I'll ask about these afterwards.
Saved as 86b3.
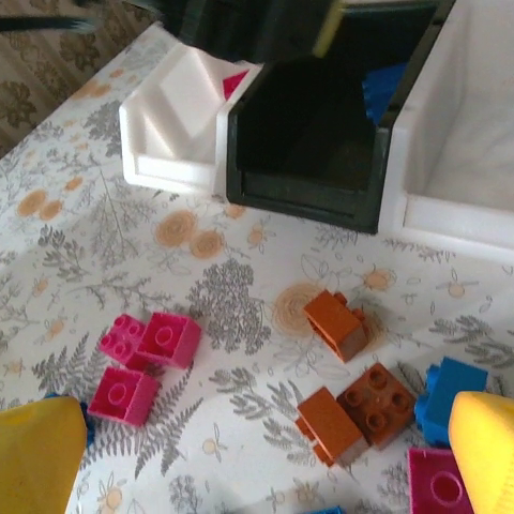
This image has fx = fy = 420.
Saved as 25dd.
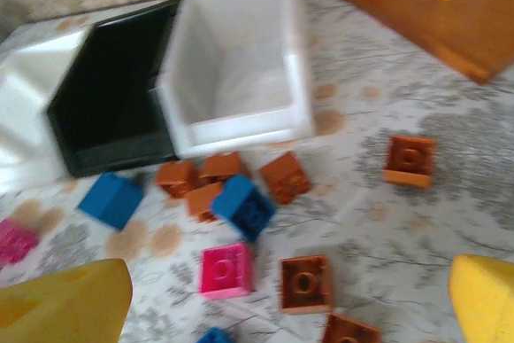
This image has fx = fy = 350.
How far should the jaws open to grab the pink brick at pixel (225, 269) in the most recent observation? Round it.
0.04m
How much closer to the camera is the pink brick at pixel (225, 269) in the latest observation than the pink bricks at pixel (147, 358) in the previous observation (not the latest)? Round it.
0.04m
